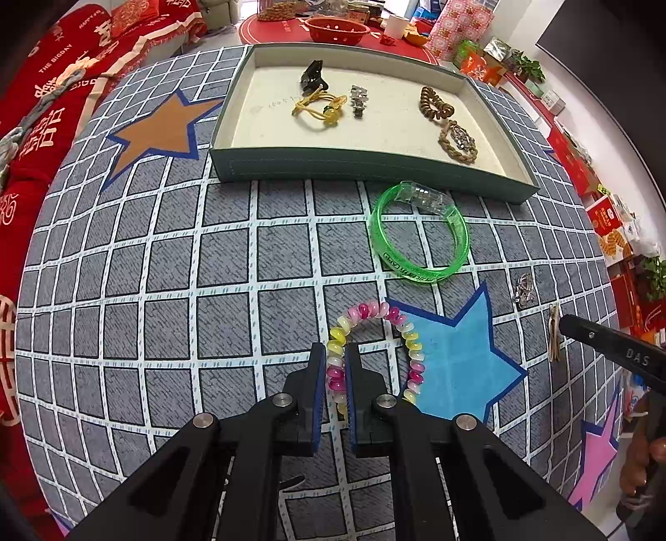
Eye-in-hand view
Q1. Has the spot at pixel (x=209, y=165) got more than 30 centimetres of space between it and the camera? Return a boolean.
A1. false

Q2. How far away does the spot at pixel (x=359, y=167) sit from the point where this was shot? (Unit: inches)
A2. 6.4 inches

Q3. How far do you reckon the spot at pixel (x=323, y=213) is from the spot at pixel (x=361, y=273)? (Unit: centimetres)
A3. 4.8 centimetres

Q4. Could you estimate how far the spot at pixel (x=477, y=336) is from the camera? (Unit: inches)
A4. 6.2 inches

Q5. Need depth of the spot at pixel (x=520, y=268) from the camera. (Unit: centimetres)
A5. 18.3 centimetres

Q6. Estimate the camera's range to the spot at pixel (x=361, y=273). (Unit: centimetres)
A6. 15.8 centimetres

